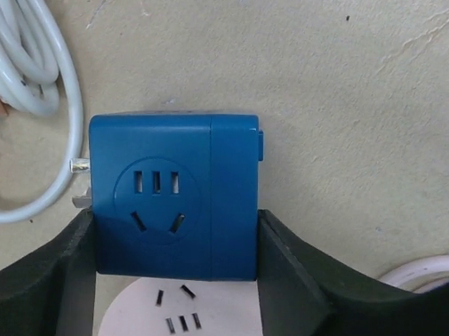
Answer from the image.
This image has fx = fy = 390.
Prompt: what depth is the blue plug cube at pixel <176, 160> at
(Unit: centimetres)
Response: The distance from the camera to the blue plug cube at pixel <176, 160> is 12.9 centimetres.

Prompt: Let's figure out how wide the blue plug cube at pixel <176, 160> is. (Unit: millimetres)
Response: The width of the blue plug cube at pixel <176, 160> is 57 millimetres.

